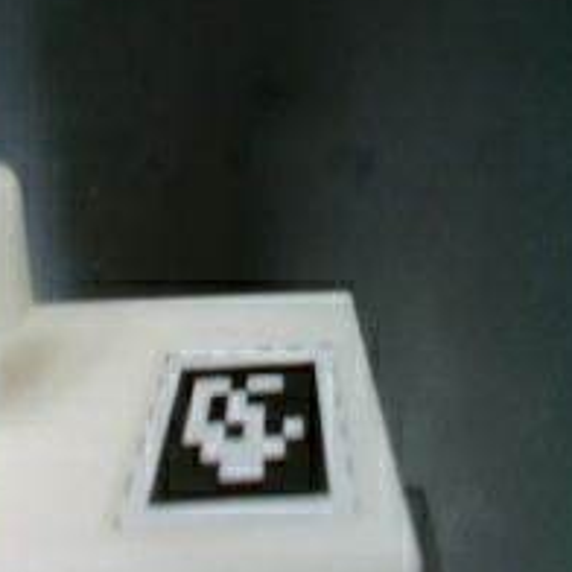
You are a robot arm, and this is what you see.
Query: What's the range from the camera to point (293, 83) (inches)? Format: JSON
Result: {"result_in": 5.0}
Query: Estimate the distance between the camera and point (170, 74). (in inches) Format: JSON
Result: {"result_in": 5.0}
Query: What depth does the camera see point (482, 447) at (inches)? Format: JSON
Result: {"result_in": 5.9}
Query: At what distance from the camera does point (427, 369) appear (inches)? Format: JSON
Result: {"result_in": 5.7}
Query: Estimate, in the real 3D scene, the distance from point (293, 83) to point (477, 4). (in inches) Format: JSON
Result: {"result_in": 2.0}
